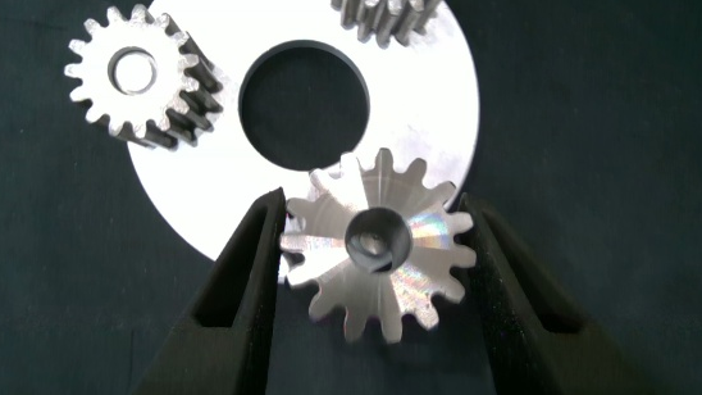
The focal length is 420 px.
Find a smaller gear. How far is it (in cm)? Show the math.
Pixel: (150, 84)
Edge pixels: (90, 121), (192, 41)
Span in pixels = √((192 − 90)² + (121 − 41)²) = 130 px
Physical span ≈ 4.0 cm
Distance from the camera = focal length × physical span / span in pixels = 420 × 4.0 / 130 = 12.9 cm
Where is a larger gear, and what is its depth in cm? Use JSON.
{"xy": [372, 241], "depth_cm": 10.6}
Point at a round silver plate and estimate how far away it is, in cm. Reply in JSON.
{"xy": [204, 181], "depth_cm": 15.6}
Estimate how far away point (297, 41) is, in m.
0.159
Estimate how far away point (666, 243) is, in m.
0.179
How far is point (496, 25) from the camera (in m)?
0.170
